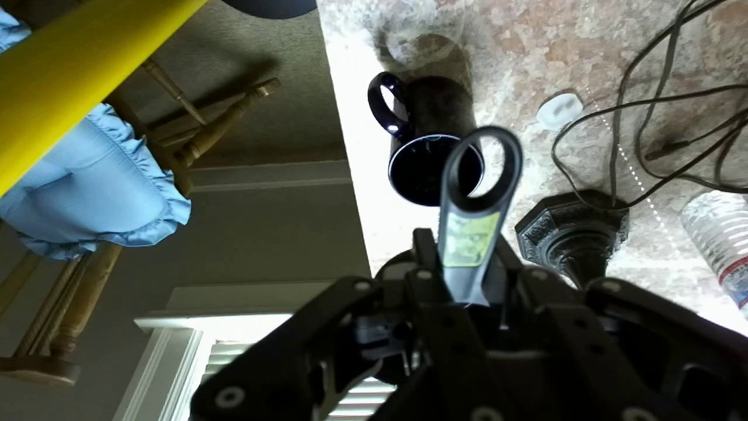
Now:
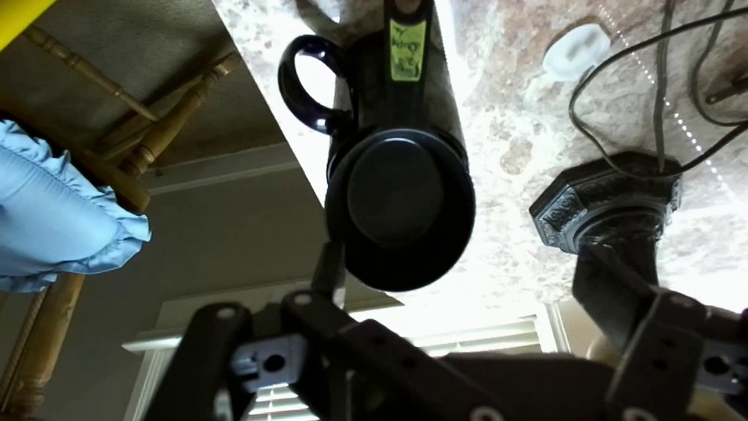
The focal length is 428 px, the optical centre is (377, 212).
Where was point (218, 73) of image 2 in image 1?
[259, 94]
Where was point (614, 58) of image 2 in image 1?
[585, 118]
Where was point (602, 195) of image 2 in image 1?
[570, 219]
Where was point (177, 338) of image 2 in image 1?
[188, 318]
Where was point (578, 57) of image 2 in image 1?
[561, 114]
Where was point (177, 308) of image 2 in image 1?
[186, 294]
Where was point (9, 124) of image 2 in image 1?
[108, 107]
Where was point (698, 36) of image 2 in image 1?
[640, 112]
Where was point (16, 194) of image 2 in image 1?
[92, 166]
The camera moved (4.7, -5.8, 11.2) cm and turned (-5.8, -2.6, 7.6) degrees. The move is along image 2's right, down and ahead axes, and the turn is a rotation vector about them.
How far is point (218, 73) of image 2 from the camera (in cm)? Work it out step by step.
Match in image 1: (259, 94)
Lens distortion: small
Without the rotation = (259, 94) rotated by (5.8, 2.6, -7.6) degrees = (259, 64)
Shift in x = 259 - 218 = 41 px
Pixels from centre = 259 - 377 = -118 px
Depth = (focal length * move right - pixels from centre * move ahead) / shift = (428 * 4.7 - (-118) * 11.2) / 41 = (2011.6 - (-1321.6)) / 41 = 3333.2 / 41 = 81.3 cm
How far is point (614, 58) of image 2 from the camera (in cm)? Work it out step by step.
Match in image 1: (585, 118)
Lens distortion: small
Without the rotation = (585, 118) rotated by (5.8, 2.6, -7.6) degrees = (598, 39)
Shift in y = 39 - 58 = -19 px
Pixels from centre = 39 - 212 = -173 px
Depth = (focal length * move down - pixels from centre * move ahead) / shift = (428 * (-5.8) - (-173) * 11.2) / (-19) = (-2482.4 - (-1937.6)) / (-19) = -544.8 / (-19) = 28.7 cm
